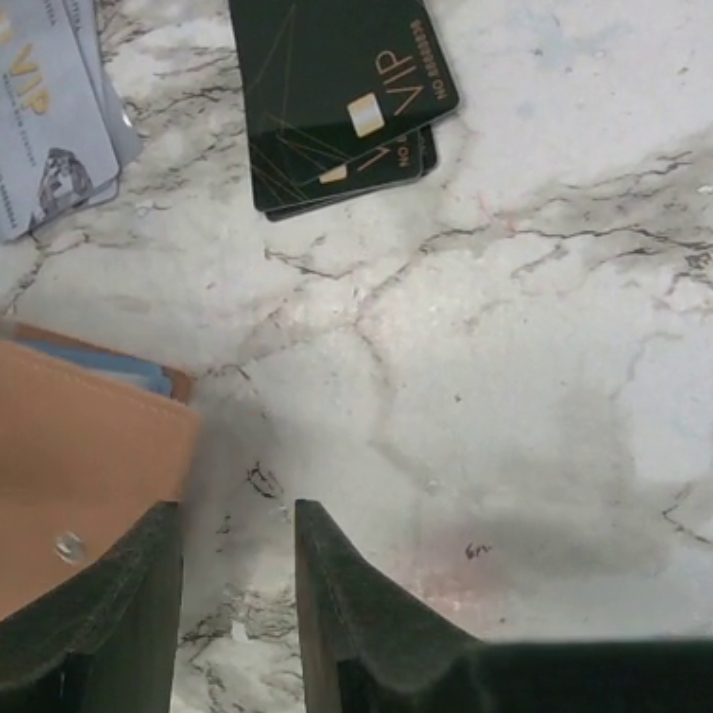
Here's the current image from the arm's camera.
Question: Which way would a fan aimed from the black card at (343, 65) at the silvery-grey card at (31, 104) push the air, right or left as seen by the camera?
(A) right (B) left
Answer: B

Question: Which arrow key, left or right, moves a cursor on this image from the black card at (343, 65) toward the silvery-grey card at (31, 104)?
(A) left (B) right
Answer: A

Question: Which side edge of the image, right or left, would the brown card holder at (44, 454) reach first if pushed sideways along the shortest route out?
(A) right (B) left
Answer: B

